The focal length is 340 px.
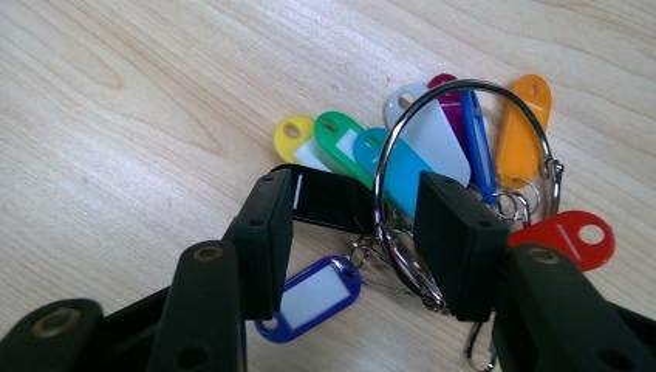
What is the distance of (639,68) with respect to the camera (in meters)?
0.148

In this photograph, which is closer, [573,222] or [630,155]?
[573,222]

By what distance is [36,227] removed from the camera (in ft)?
0.440

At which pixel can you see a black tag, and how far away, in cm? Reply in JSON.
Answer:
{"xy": [328, 202], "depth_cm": 12.4}

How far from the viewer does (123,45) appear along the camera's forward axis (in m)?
0.135

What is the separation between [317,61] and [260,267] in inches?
3.79

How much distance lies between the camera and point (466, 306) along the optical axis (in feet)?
0.250

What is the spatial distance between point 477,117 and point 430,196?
62 millimetres

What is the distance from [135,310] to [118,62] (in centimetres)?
11.2

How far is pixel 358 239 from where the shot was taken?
0.140 meters

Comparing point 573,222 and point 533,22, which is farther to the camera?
point 533,22

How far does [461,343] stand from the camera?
14.4 cm

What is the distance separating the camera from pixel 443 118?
0.129 meters

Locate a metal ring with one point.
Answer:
(387,155)

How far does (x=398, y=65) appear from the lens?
0.142 metres

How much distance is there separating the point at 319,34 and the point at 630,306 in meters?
0.180

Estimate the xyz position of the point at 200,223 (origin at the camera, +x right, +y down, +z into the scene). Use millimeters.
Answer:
(-52, 16, 138)

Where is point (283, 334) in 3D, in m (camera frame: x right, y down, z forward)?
(-0.018, 0.060, 0.135)
